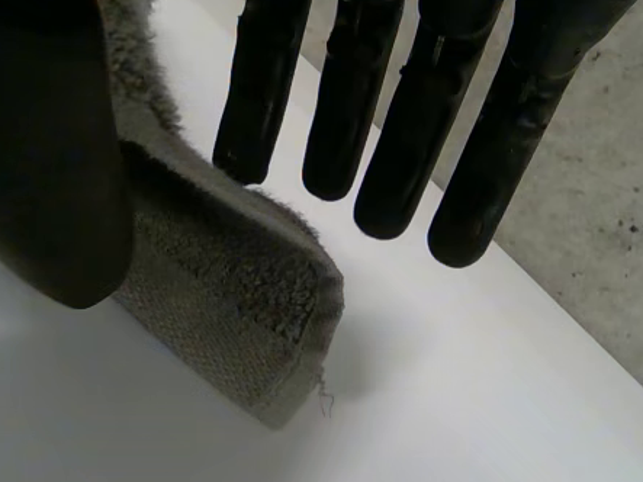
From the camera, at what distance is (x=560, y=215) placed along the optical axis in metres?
0.469

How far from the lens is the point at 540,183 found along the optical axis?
47.7 centimetres

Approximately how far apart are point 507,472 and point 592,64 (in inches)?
12.85

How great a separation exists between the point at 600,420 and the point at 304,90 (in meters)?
0.347

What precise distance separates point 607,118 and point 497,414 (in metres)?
0.264

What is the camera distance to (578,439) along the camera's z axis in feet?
1.098

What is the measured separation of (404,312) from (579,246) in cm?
20.6

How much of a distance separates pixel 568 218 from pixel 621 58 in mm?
122

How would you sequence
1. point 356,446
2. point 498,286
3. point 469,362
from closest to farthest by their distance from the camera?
point 356,446, point 469,362, point 498,286

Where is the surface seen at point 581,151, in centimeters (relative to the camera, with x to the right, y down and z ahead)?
(20.0, -6.8, 46.2)

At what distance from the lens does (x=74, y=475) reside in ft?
0.525

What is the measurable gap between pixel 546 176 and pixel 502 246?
2.55 inches

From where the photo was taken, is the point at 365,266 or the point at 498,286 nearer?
the point at 365,266

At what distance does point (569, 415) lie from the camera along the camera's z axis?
34.9 centimetres

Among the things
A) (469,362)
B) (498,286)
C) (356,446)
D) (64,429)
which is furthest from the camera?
(498,286)

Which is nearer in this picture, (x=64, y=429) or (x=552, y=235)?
(x=64, y=429)

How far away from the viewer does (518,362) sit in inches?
14.25

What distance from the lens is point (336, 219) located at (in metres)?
0.363

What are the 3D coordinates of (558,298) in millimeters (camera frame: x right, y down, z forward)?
(189, 47, 470)

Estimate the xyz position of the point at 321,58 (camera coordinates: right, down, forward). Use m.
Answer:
(-0.001, -0.179, 0.576)

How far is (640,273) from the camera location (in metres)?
0.441

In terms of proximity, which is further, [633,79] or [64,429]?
[633,79]

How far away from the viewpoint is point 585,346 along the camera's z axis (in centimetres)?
43.6
